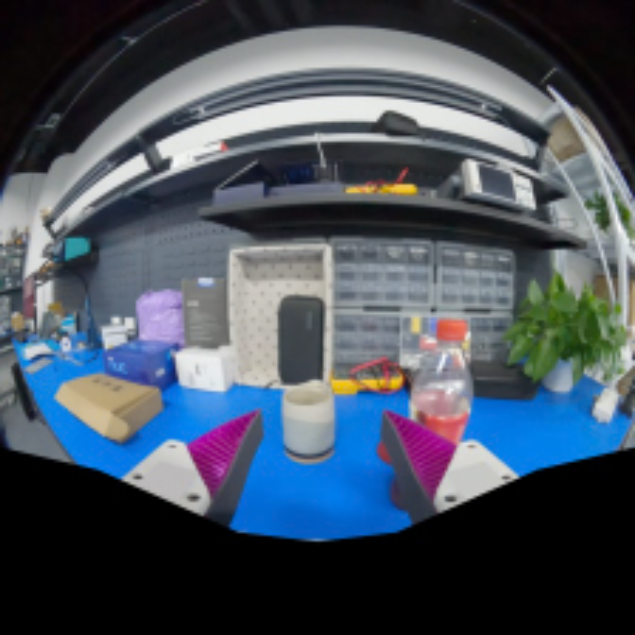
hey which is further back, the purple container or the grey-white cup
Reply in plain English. The purple container sits farther back.
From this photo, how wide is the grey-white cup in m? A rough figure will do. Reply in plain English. About 0.07 m across.
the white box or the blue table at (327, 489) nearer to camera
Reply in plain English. Going with the blue table.
